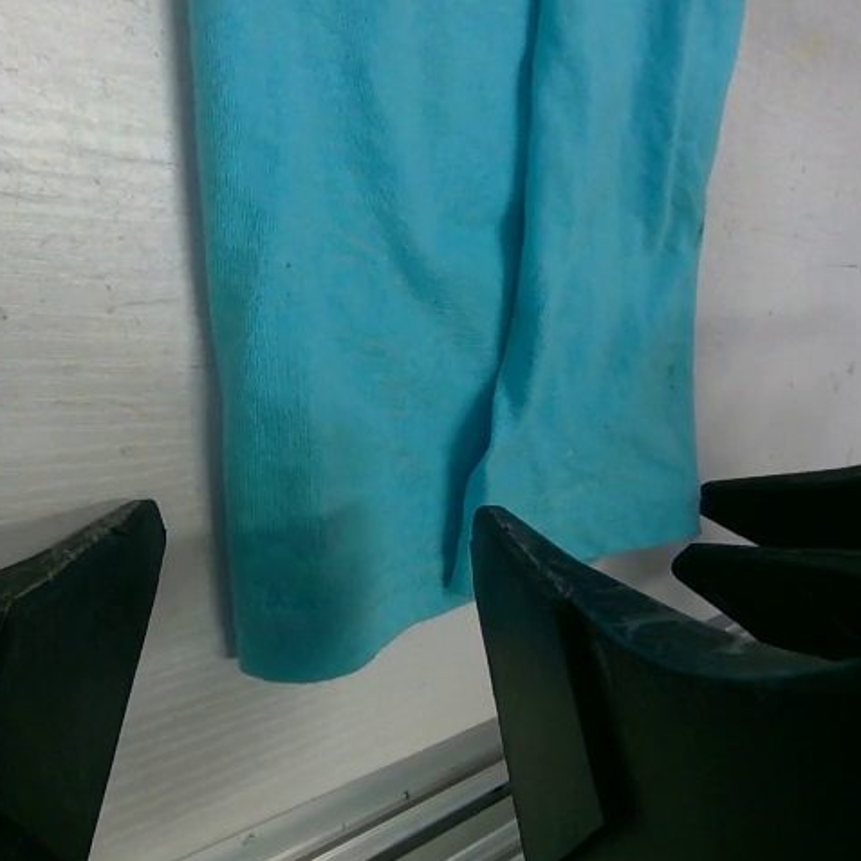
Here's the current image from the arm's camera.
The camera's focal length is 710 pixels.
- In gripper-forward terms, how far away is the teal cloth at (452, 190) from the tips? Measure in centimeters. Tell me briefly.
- The approach depth from the fingertips to the teal cloth at (452, 190) is about 8.0 centimeters.
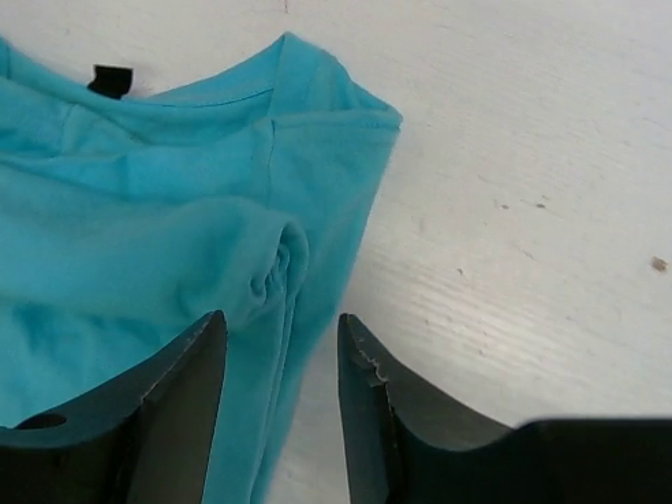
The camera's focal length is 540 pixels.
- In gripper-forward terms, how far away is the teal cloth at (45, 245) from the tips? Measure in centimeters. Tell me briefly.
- The approach depth from the fingertips to the teal cloth at (45, 245) is about 5.0 centimeters.
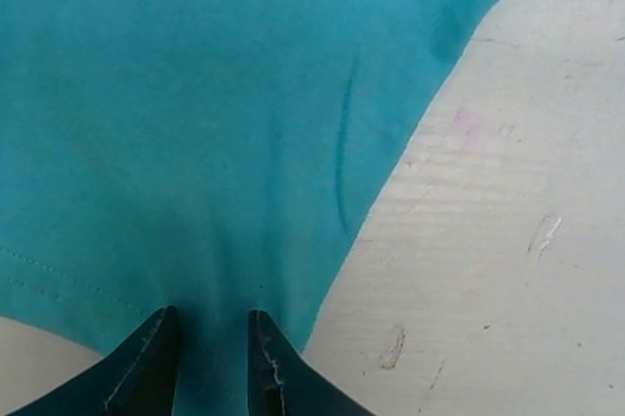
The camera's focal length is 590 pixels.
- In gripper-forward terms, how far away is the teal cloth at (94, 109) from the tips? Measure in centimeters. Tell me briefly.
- The approach depth from the fingertips to the teal cloth at (94, 109) is about 3.0 centimeters.
